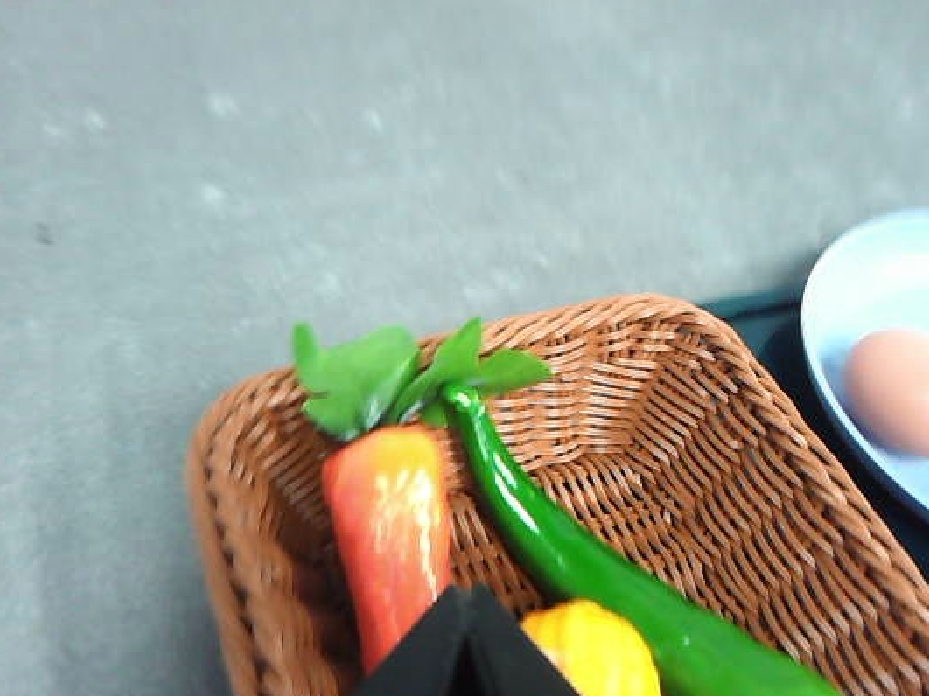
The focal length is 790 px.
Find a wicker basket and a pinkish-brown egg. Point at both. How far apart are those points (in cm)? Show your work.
Wicker basket: pixel (660, 432), depth ≈ 30.8 cm
Pinkish-brown egg: pixel (914, 396), depth ≈ 32.5 cm
Offset in the image plane ≈ 10.7 cm
Depth offset = 32.5 − 30.8 = 1.7 cm
Total distance = √(offset in the image plane² + depth offset²) = √(10.7² + 1.7²) = 10.8 cm
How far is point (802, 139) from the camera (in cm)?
48.8
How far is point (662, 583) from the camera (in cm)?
26.0
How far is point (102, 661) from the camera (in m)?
0.266
